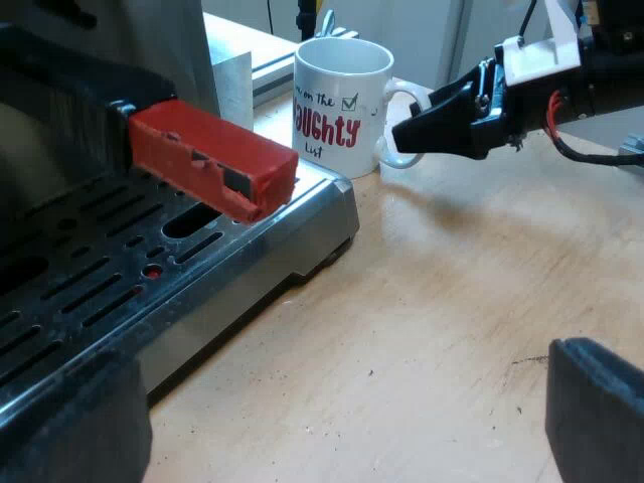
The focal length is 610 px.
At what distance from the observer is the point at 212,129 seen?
0.17 metres

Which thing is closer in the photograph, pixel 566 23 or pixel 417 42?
pixel 566 23

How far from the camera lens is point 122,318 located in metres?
0.30

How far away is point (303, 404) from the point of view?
0.34 metres

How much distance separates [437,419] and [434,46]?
90.0 centimetres

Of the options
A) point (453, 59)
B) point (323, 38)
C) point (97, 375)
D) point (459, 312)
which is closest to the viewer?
point (97, 375)

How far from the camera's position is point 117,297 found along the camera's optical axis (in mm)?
316

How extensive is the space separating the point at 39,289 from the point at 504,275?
30.2 cm

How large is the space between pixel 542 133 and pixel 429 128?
0.751 ft

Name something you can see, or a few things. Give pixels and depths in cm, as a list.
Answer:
- white mug (342, 106): 48.2 cm

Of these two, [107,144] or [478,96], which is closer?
[107,144]

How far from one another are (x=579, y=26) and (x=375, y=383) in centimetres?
25.8

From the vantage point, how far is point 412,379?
1.174ft

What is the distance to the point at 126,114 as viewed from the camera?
16.9 cm

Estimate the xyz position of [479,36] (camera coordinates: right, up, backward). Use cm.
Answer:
(24.6, 36.4, -101.5)

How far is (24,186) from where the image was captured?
1.180 feet

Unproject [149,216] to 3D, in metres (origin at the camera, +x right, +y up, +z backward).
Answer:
(-0.111, 0.025, -0.375)

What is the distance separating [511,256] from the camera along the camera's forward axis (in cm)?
46.0
